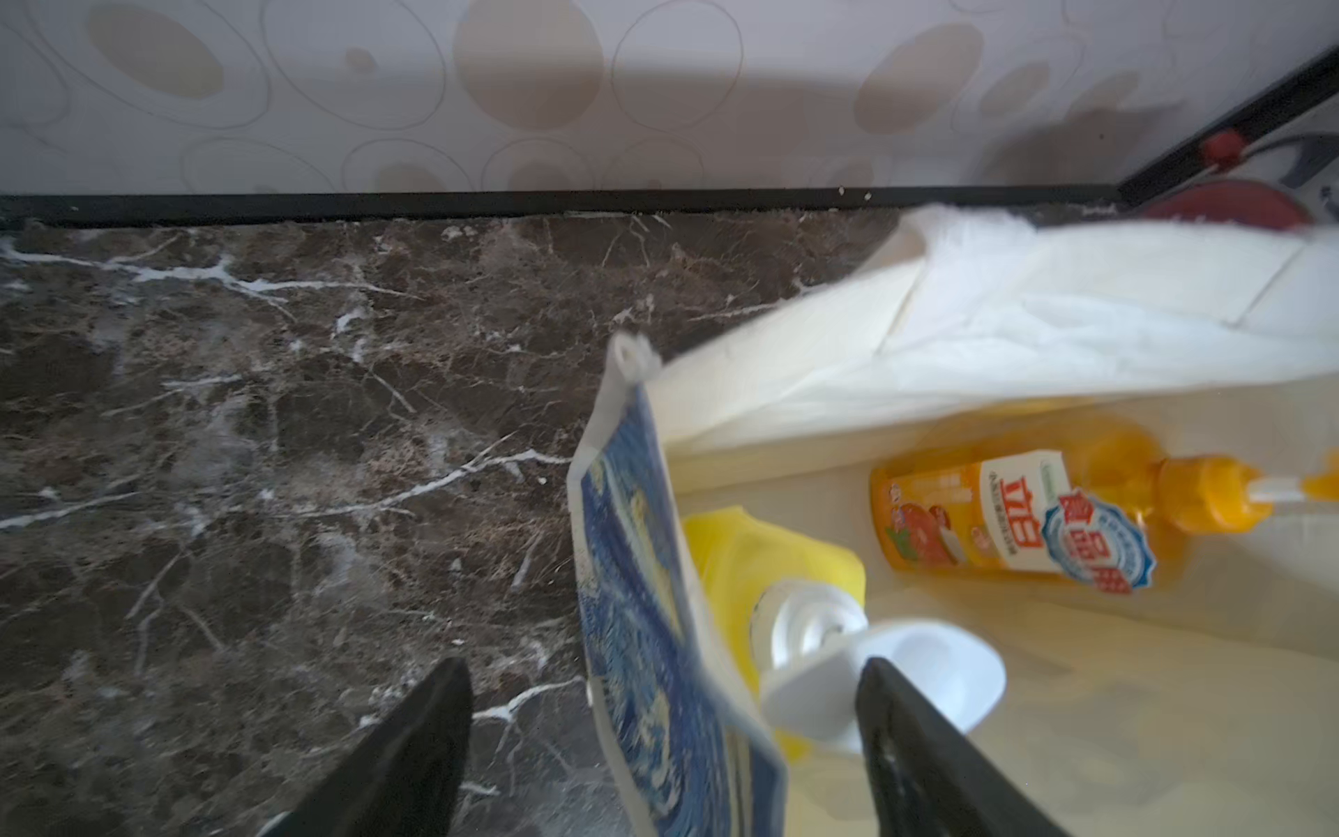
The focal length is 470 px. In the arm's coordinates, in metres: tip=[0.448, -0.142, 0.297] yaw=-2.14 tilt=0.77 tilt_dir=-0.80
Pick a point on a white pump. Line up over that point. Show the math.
White pump: at (812, 688)
Where the gripper would land: (587, 592)
Offset right in the image ≈ 0.029 m
Offset up in the image ≈ -0.001 m
Image right, in the arm's axes = (cos(yaw), sin(yaw)) = (cos(-2.14), sin(-2.14)) = (-0.539, -0.842)
Image up, in the arm's axes = (-sin(yaw), cos(yaw)) = (0.842, -0.539)
Move = offset right × image right + offset up × image up = 0.029 × (-0.539, -0.842) + (-0.001) × (0.842, -0.539) = (-0.016, -0.024) m
New position = tip + move = (0.448, -0.142) + (-0.016, -0.024) = (0.432, -0.166) m
Length of the move = √((-0.016)² + (-0.024)²) = 0.029 m
Lined up to begin with (within 0.02 m)? 0.029 ≥ 0.02, so no
